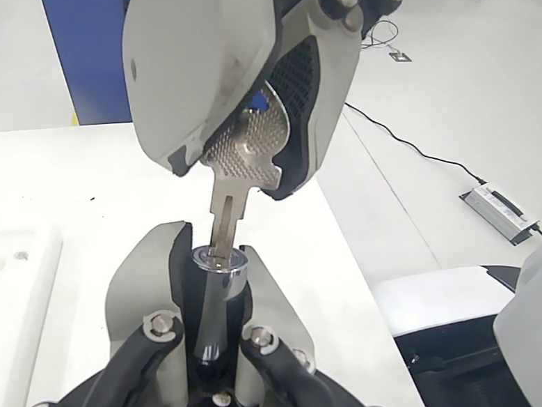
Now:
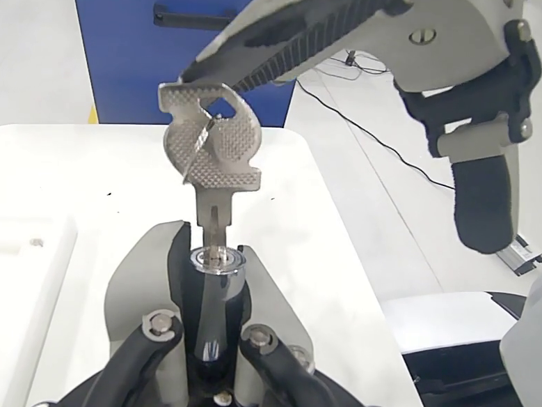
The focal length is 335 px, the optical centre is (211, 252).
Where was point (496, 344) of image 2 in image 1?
[491, 320]
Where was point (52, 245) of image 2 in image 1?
[37, 257]
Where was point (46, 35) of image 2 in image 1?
[23, 33]
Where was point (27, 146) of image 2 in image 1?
[6, 155]
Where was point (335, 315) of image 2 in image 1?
[327, 306]
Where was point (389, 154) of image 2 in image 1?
[379, 130]
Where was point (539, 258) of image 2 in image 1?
[535, 226]
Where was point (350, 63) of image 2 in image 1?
hidden
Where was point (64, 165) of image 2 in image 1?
[45, 172]
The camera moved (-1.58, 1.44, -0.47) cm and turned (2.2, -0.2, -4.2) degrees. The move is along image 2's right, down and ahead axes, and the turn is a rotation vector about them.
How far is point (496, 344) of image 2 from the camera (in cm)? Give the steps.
Same point in image 1: (491, 320)
Lens distortion: too large to triangulate
Depth ≈ 67.8 cm
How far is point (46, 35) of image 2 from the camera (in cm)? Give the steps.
Same point in image 1: (23, 33)
Lens distortion: too large to triangulate
Depth ≈ 220.7 cm
